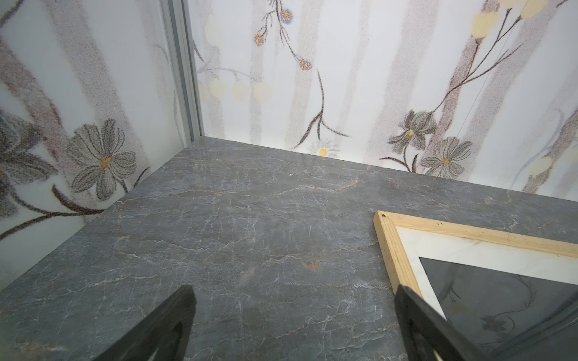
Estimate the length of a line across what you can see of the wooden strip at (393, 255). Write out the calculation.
Real span ≈ 2.7 cm
Edge pixels: (384, 259), (405, 252)
Span in the image = √((405 − 384)² + (259 − 252)²) = 22 px
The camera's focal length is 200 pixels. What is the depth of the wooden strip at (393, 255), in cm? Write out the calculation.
Distance = focal length × real span / span in the image = 200 × 2.7 / 22 = 24.5 cm
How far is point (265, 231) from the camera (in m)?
0.27
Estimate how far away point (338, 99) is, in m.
0.44
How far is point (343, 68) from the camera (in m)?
0.41
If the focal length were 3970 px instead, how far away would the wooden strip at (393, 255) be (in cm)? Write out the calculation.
Distance = focal length × real span / span in the image = 3970 × 2.7 / 22 = 487.2 cm
